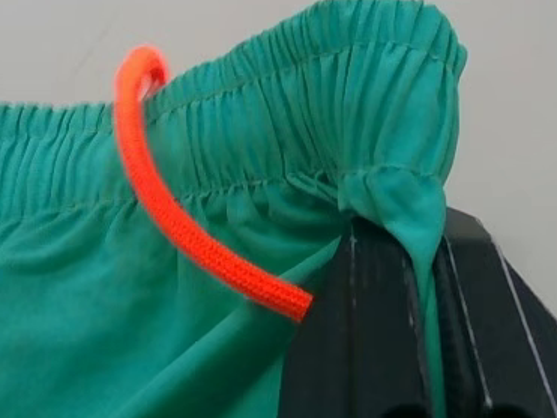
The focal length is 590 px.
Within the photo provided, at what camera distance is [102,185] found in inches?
4.87

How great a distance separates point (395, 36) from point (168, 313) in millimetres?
63

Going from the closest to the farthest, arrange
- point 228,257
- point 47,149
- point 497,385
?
point 497,385 < point 228,257 < point 47,149

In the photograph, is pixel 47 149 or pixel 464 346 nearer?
pixel 464 346

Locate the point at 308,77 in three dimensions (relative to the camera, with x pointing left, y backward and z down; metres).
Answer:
(-0.005, -0.095, -0.021)

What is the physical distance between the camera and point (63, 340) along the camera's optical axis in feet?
0.37

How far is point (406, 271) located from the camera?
0.07 meters

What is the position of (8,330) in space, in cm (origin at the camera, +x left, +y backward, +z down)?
(4.9, -11.6, 2.2)

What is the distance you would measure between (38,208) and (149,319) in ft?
0.12

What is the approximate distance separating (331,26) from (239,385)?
58 mm

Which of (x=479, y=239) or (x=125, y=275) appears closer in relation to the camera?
(x=479, y=239)

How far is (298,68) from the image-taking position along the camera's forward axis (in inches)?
3.83

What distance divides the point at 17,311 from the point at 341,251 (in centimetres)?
7.4

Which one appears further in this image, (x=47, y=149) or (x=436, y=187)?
(x=47, y=149)

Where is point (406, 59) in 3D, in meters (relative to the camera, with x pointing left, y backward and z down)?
(-0.018, -0.083, -0.021)

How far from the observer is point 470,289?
2.60 inches

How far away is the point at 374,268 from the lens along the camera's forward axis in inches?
2.68

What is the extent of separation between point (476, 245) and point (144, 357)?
65 millimetres

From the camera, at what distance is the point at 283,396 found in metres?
0.06

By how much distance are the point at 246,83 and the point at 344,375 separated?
0.198 feet

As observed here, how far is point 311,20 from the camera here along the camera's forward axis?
94 millimetres

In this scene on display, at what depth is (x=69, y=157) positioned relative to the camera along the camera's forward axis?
0.415ft

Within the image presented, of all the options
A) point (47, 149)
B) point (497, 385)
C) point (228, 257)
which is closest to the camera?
point (497, 385)
